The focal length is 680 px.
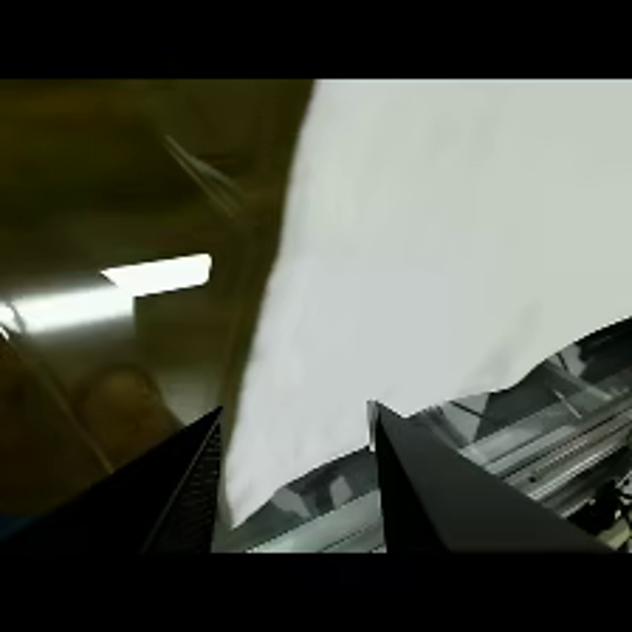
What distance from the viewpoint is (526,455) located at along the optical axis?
47.8cm

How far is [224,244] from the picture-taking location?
0.17 meters

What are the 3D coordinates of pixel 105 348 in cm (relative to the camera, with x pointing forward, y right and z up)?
(17.4, -4.8, -0.6)

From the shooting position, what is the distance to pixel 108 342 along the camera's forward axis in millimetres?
173

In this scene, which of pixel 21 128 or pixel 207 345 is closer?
pixel 21 128

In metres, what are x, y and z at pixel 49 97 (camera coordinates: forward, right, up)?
(0.124, -0.045, 0.042)

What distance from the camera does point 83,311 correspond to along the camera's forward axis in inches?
6.34

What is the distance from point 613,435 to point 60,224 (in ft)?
1.81

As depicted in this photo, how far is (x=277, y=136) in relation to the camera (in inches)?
6.38

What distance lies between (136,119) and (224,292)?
60 mm

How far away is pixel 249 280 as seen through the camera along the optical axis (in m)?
0.19

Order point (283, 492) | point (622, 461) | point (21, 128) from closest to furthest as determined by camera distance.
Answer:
point (21, 128) → point (283, 492) → point (622, 461)

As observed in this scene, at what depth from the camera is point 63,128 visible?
12.9 cm

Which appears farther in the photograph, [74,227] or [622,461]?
[622,461]

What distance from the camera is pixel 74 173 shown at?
0.14 m

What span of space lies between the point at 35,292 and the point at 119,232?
2.3cm

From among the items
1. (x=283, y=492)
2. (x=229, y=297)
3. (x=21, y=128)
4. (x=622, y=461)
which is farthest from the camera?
(x=622, y=461)

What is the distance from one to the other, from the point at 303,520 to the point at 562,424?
0.775 feet

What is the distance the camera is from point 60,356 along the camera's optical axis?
0.17 metres

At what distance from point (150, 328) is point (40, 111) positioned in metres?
0.07

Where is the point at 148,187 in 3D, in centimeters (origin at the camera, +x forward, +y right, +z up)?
(14.9, -3.2, 3.1)

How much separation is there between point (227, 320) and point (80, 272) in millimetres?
51

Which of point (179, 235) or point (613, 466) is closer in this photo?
point (179, 235)
